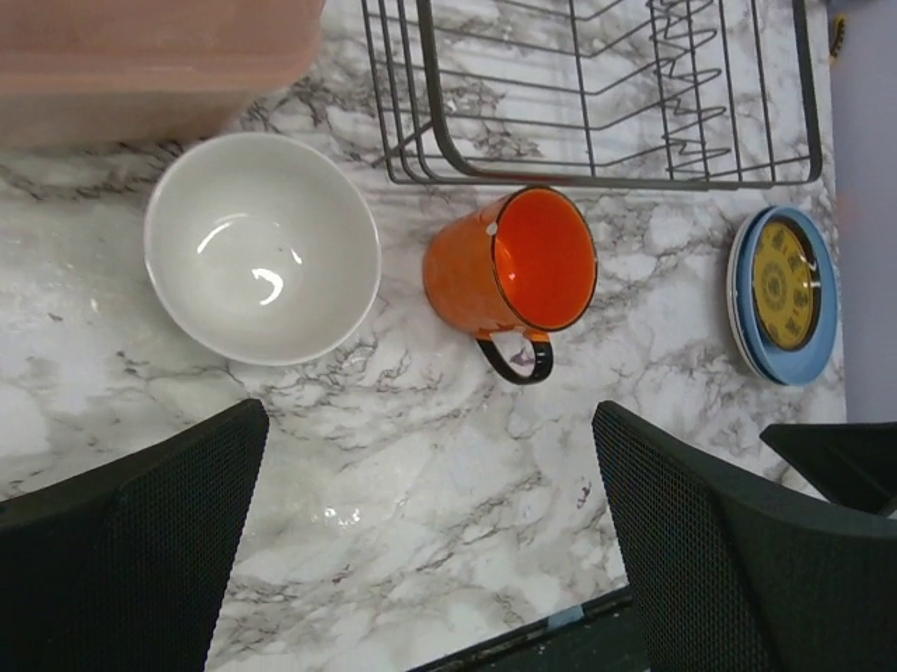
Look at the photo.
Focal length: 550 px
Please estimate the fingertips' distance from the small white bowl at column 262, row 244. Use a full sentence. Right now, the small white bowl at column 262, row 244 is 0.218 meters from the gripper tips.
